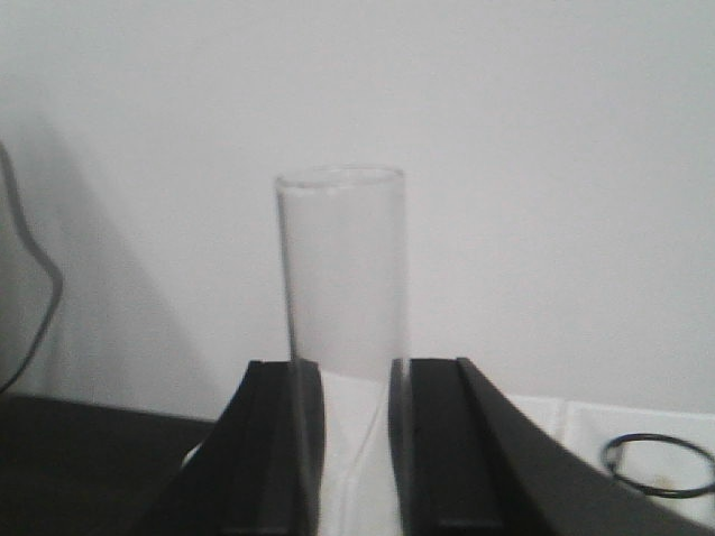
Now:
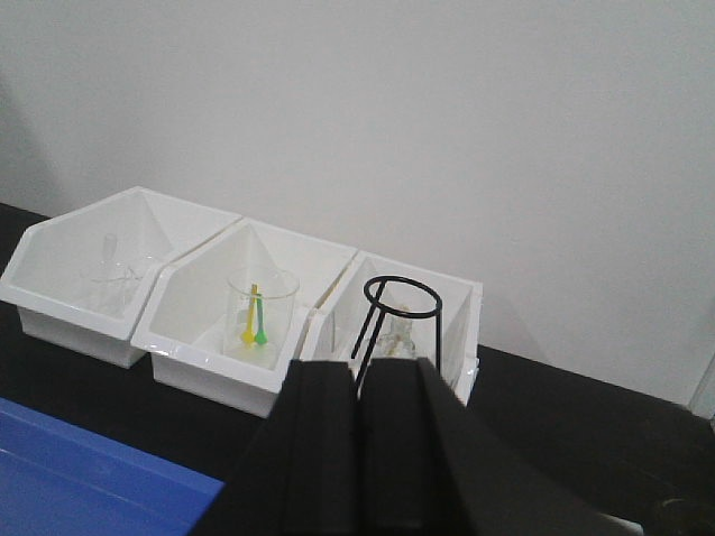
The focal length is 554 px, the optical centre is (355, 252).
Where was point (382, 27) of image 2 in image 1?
[524, 161]
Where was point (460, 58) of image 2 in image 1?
[623, 169]
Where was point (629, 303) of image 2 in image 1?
out of view
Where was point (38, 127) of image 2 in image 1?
[195, 339]
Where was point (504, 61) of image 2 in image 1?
[677, 158]
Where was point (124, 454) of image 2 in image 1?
out of view
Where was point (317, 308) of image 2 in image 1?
hidden
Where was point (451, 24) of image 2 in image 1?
[603, 137]
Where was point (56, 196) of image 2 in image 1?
[218, 405]
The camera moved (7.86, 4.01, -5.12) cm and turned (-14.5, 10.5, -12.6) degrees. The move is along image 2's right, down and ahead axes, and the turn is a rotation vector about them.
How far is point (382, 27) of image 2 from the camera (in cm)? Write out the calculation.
In image 1: (524, 161)
Lens distortion: small
Without the rotation = (524, 161) rotated by (14.5, -10.5, 12.6) degrees = (457, 46)
Shift in x = 457 - 382 = 75 px
Pixels from centre = 457 - 355 = 102 px
Depth = (focal length * move right - pixels from centre * move ahead) / shift = (554 * 7.86 - 102 * (-5.12)) / 75 = (4354.44 - (-522.24)) / 75 = 4876.68 / 75 = 65.0 cm
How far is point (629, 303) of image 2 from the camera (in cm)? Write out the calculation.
In image 1: out of view, so can't triangulate
Depth by eye ~ 68.2 cm
